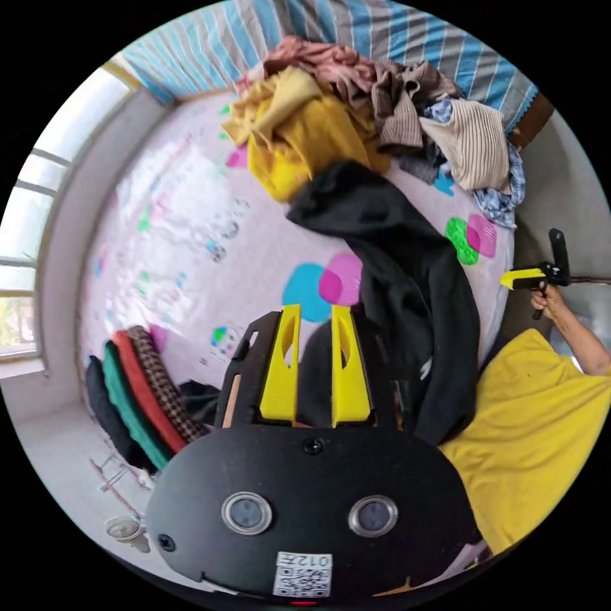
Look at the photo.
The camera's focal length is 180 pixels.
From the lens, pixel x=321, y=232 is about 39 centimeters away.
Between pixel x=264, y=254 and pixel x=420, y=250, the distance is 37 centimeters.
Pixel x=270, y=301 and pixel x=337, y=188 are 31 centimeters apart.
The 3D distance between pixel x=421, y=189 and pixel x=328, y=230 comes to 30 centimeters.
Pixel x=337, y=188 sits 35 centimeters from the camera.
